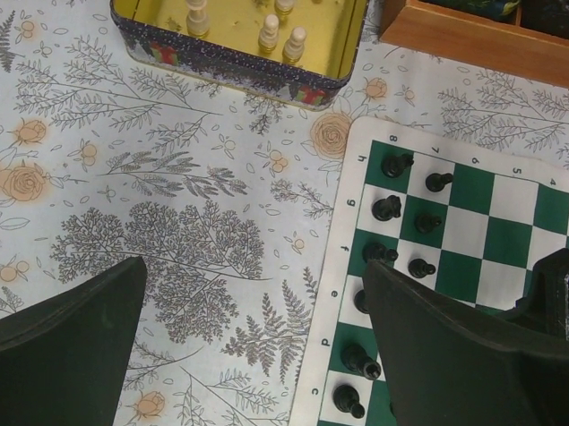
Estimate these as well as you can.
How far does the cream-white pawn at (269,31) sit from the gripper fingertips?
A: 0.216 m
B: 0.129 m
=> A
right shift needed to reach the board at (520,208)?
A: Yes
B: No
=> A
how far in front of the tool tip is the board, along the approach
A: 0.133 m
B: 0.087 m
=> A
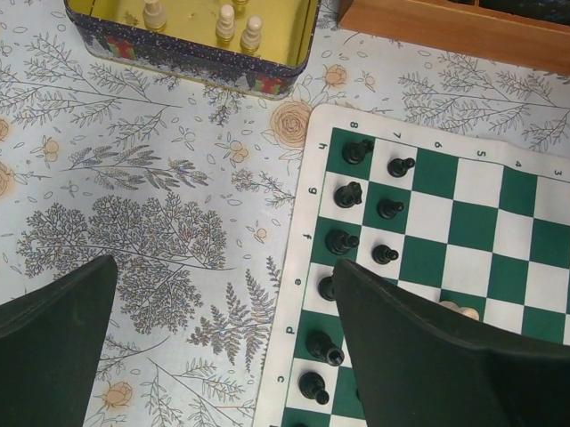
How far does the board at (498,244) sit from the gripper fingertips?
A: 0.276 m
B: 0.048 m
C: 0.154 m
D: 0.086 m
=> A
right shift needed to reach the cream-white pawn at (252,33)?
A: Yes
B: No
=> A
how far in front of the tool tip is the cream-white pawn at (252,33), along the approach
A: 0.213 m
B: 0.386 m
=> A
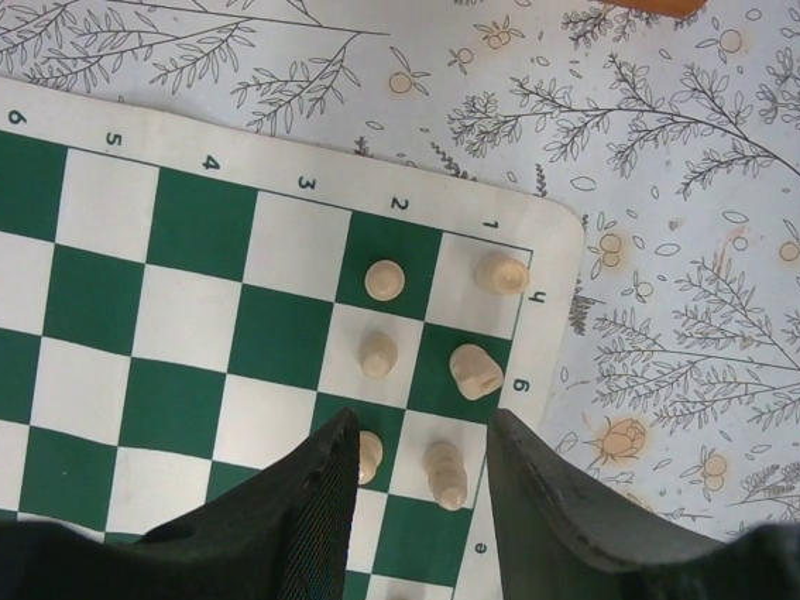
How far does the board at (133,311) sit from the gripper fingertips?
A: 0.092 m
B: 0.149 m
=> B
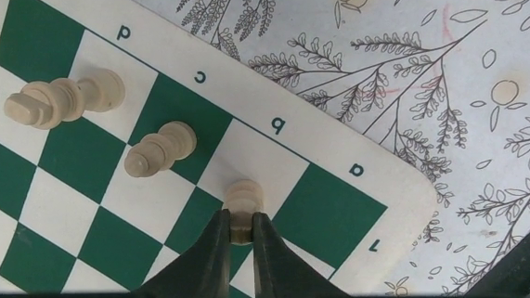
How far does the board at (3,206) sit from the gripper fingertips?
A: 0.065 m
B: 0.141 m
C: 0.661 m
D: 0.305 m
=> B
